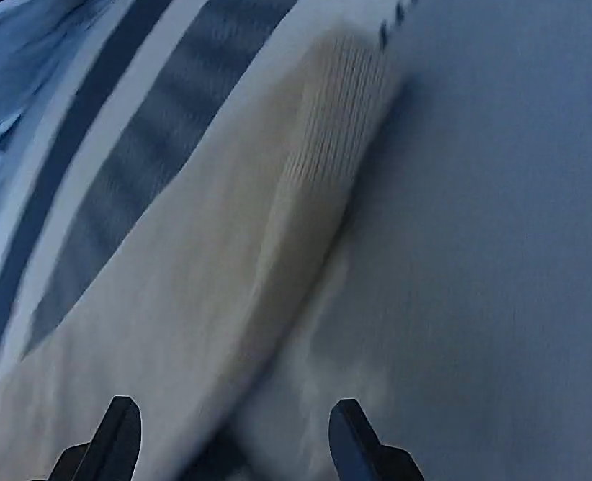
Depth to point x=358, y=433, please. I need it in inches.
Roughly 4.3 in.
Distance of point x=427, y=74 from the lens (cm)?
Roughly 17.2 cm.
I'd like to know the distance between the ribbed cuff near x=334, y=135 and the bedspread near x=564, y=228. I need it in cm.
Roughly 9.4 cm.
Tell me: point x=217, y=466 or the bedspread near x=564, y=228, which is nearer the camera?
The bedspread near x=564, y=228.
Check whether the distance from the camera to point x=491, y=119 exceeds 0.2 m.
Nope.
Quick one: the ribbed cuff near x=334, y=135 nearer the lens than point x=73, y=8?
Yep.
